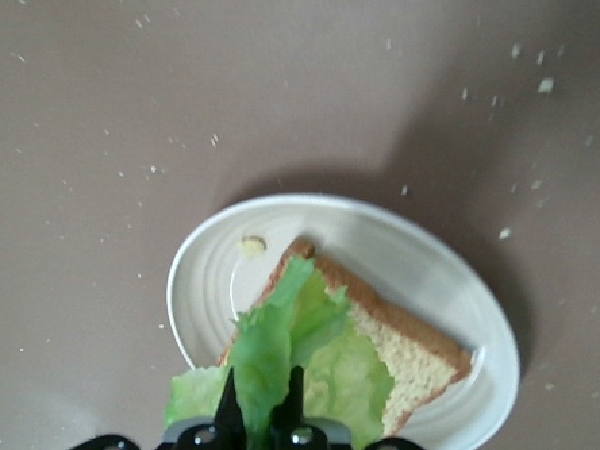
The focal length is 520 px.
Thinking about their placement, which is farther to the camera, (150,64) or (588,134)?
(150,64)

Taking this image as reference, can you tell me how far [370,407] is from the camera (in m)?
0.18

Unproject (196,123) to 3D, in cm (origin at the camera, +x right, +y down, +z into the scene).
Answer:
(-5.3, -5.2, 26.8)

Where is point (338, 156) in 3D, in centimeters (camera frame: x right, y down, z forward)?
(1.8, -3.3, 25.1)

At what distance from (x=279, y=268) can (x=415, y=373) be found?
9.1 centimetres

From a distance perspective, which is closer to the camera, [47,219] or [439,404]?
[439,404]

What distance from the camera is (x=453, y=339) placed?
0.893ft

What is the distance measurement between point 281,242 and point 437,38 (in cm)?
12.8

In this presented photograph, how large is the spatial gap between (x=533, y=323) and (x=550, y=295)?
2.0 centimetres

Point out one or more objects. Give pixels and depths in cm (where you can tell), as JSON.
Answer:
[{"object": "slice", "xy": [415, 354], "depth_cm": 27.2}, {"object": "leaf", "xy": [297, 358]}]

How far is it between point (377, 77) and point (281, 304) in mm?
111

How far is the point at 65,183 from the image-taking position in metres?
0.33

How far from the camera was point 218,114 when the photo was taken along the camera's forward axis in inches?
10.29

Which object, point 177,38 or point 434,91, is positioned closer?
point 434,91

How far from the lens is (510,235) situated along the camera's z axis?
243mm

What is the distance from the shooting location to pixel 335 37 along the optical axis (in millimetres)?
221

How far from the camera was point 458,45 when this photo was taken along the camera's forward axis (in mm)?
206

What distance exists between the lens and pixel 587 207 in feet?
0.73
